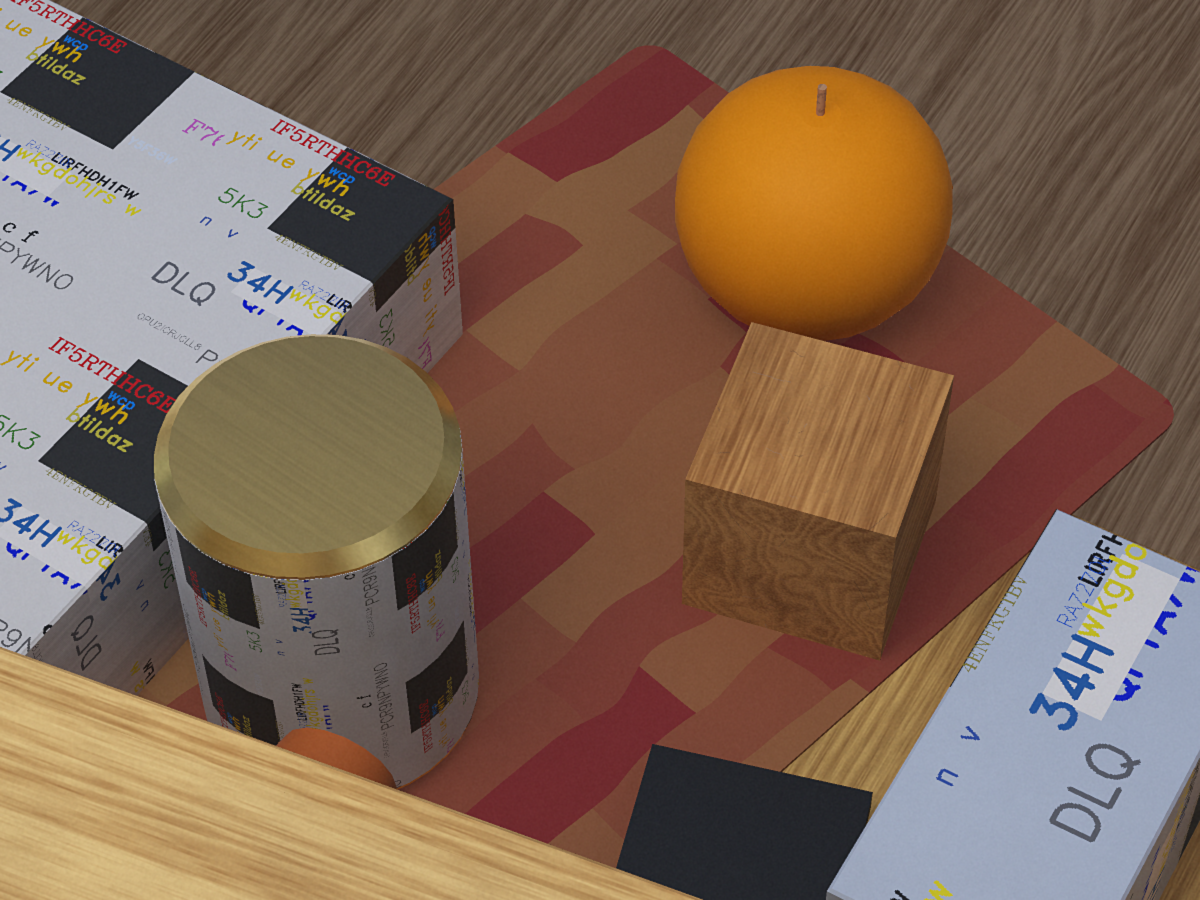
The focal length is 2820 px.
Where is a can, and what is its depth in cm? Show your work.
Pixel: (324, 547)
Edges: (175, 575), (469, 553)
Size in pixels = √((469 - 175)² + (575 - 553)²) = 295 px
Physical size ≈ 7.2 cm
Distance from the camera = focal length × physical size / size in pixels = 2820 × 7.2 / 295 = 68.8 cm
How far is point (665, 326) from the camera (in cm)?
84.0
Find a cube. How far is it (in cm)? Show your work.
Pixel: (814, 489)
Edges: (771, 628), (851, 348)
Size in pixels = √((851 - 771)² + (628 - 348)²) = 291 px
Physical size ≈ 8.0 cm
Distance from the camera = focal length × physical size / size in pixels = 2820 × 8.0 / 291 = 77.5 cm
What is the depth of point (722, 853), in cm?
72.1
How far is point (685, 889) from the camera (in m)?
0.71
